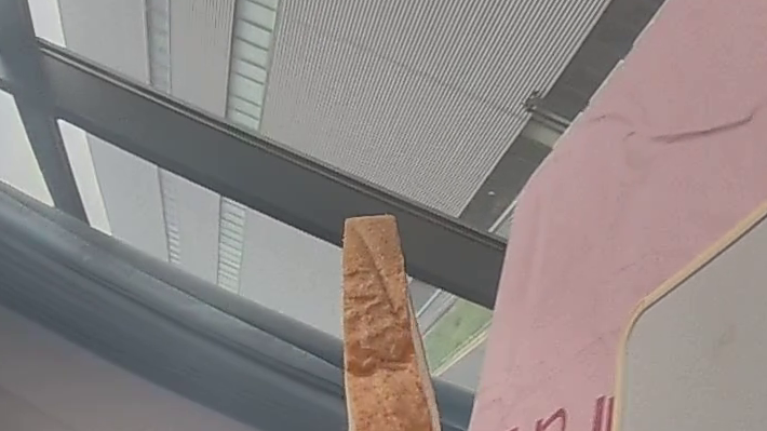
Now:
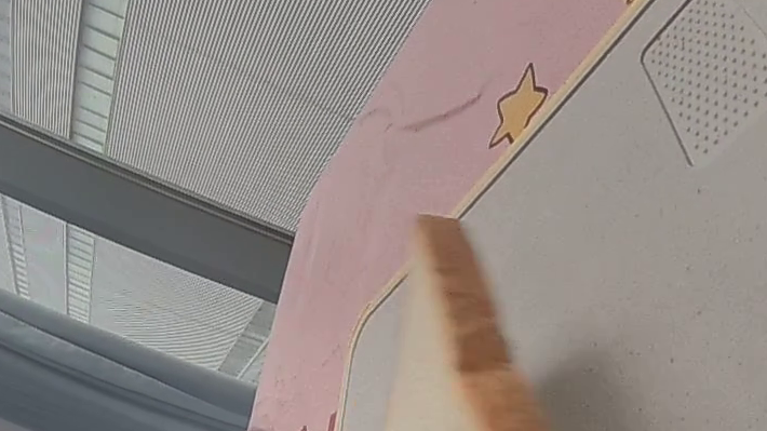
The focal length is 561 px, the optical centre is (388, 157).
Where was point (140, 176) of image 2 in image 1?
[319, 165]
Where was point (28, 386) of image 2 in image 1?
[195, 358]
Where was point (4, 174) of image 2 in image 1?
[190, 162]
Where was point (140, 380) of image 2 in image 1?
[305, 358]
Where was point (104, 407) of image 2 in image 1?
[267, 382]
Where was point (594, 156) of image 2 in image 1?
out of view
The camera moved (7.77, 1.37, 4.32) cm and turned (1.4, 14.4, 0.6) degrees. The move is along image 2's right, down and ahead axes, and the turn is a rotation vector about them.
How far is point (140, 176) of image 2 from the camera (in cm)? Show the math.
Same point in image 1: (319, 165)
Lens distortion: too large to triangulate
Estimated depth ~ 135.7 cm
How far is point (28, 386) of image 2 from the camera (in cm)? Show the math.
Same point in image 1: (195, 358)
Lens distortion: too large to triangulate
Estimated depth ~ 177.3 cm
